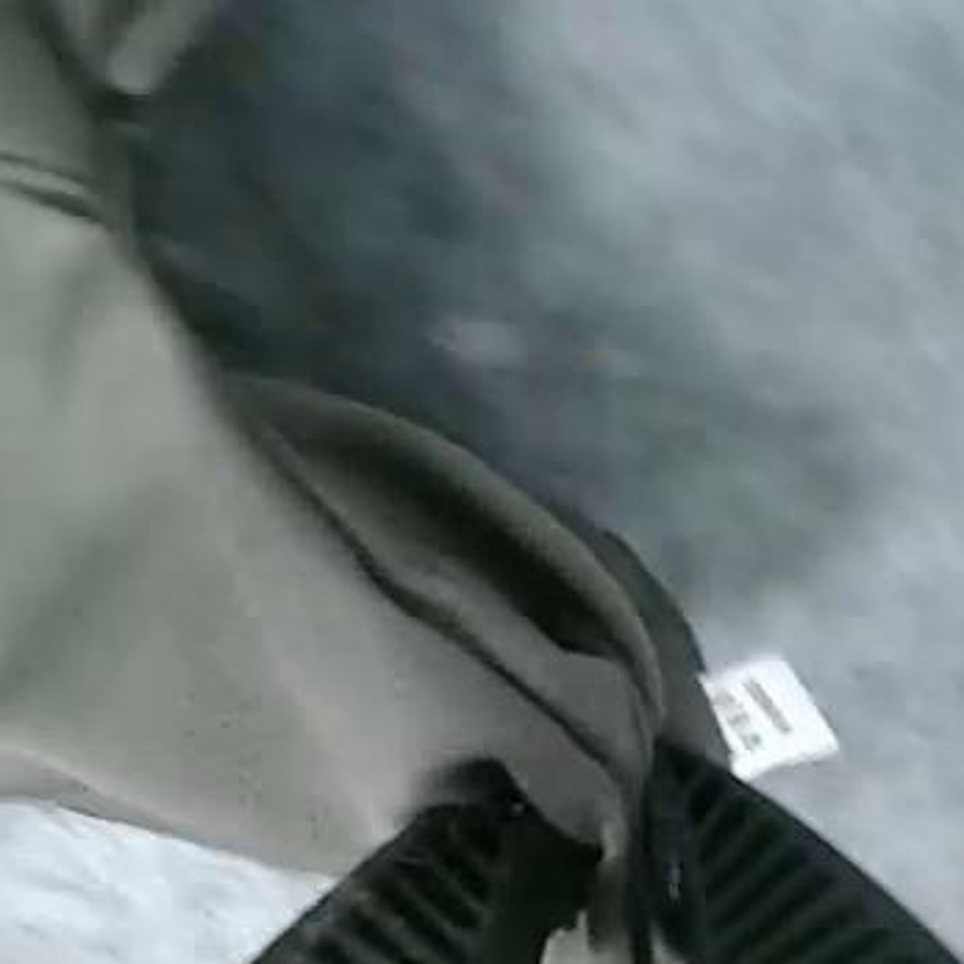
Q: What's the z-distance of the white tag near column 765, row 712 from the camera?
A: 7.8in
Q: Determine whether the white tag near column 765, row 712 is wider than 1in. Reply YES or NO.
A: NO
